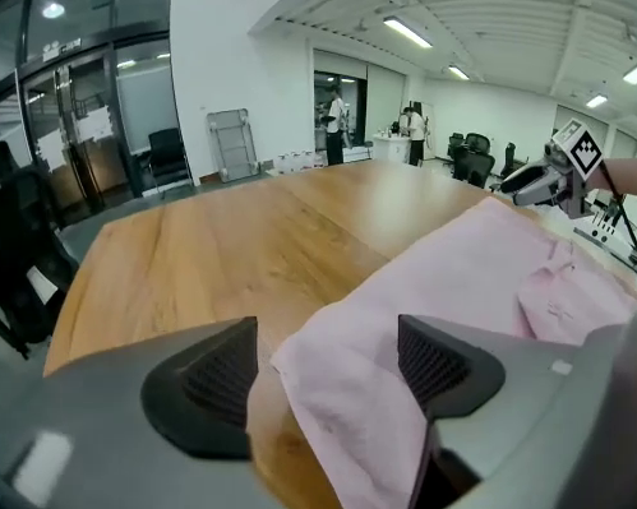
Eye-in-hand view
Prompt: Can you tell me which is farther away, point (238, 140) or point (277, 148)?
Response: point (277, 148)

Prompt: Can you tell me which is farther away, point (359, 152) or the cloth at (354, 402)?
Response: point (359, 152)

Prompt: Can you tell me which is farther away, point (238, 134) or point (247, 257)?
Response: point (238, 134)

Prompt: Can you tell me which is farther away, point (478, 153) or point (457, 167)?
Response: point (457, 167)

